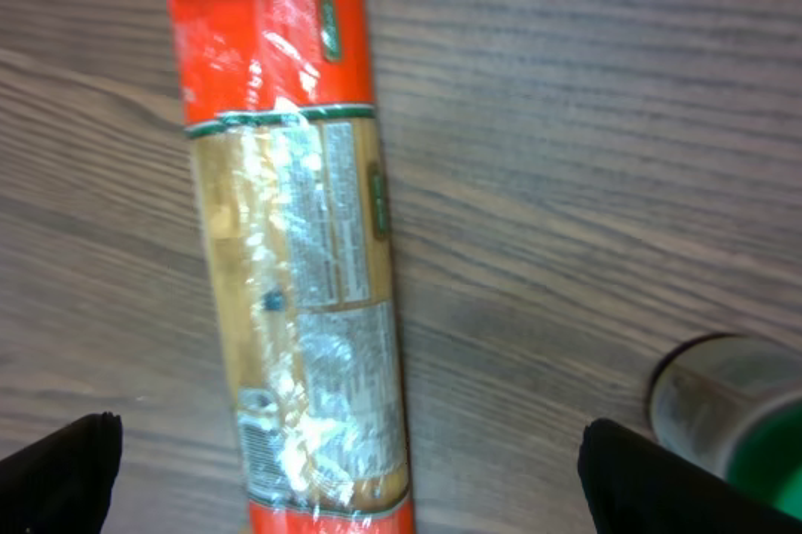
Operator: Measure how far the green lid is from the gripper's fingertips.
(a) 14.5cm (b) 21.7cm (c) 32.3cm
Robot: (a)
